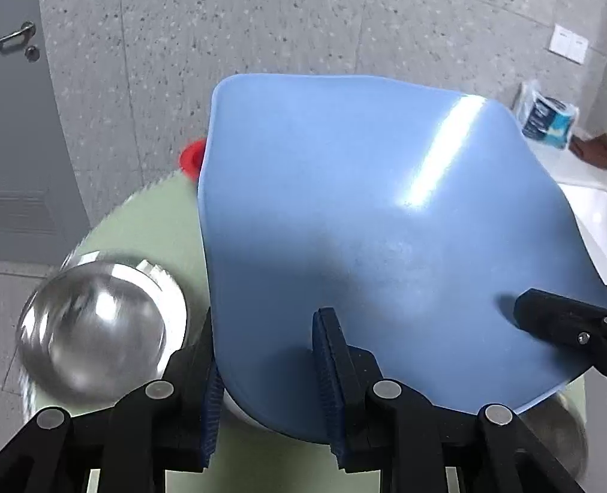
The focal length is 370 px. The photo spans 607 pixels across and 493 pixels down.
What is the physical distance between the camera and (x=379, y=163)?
0.747 ft

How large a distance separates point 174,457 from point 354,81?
0.704ft

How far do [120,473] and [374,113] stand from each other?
22.7cm

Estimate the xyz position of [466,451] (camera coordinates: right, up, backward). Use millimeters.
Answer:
(39, -48, -71)

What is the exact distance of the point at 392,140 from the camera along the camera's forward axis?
231 mm

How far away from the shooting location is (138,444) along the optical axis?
0.193 ft

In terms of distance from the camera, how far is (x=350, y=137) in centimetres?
22.2

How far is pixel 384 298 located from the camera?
19.0cm

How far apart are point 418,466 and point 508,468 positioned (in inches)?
0.74

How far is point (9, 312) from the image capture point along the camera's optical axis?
1257mm

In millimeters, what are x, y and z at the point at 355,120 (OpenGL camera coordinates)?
(34, 78, -222)

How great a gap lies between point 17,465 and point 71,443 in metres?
0.014

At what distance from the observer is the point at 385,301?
18.9 centimetres

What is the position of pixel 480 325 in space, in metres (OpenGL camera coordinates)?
(0.098, -0.044, -0.185)

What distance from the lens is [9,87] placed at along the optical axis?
2.279 ft

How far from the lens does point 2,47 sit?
60.3 centimetres
